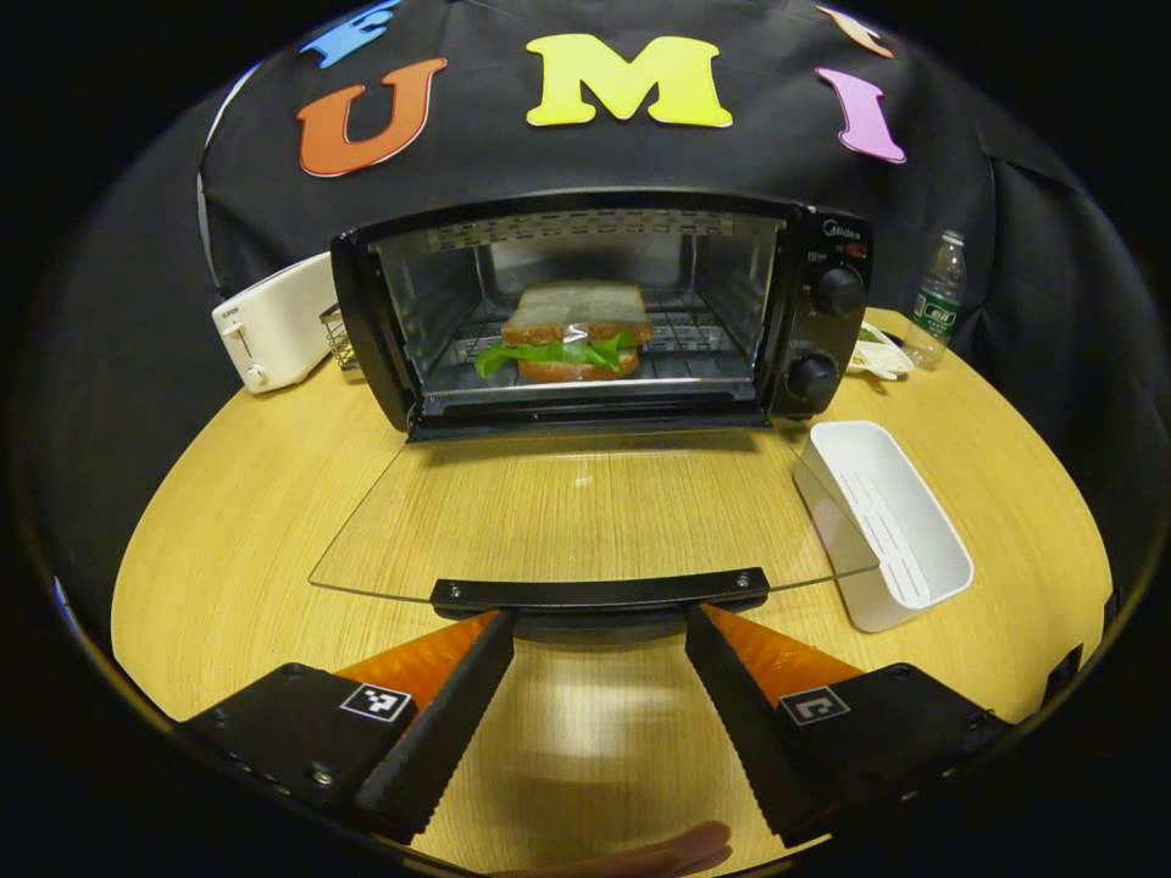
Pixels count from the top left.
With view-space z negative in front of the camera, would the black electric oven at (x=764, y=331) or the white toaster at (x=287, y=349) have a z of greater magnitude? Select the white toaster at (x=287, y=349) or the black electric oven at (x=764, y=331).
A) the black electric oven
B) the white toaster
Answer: B
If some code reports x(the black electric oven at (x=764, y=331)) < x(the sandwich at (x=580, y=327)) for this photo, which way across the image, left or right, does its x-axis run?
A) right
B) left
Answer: B
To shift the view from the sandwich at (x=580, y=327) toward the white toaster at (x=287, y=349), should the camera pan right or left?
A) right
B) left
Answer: B
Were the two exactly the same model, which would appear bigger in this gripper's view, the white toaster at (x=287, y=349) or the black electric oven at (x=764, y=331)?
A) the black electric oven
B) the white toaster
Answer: A
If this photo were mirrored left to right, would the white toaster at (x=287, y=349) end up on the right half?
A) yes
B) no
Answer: A
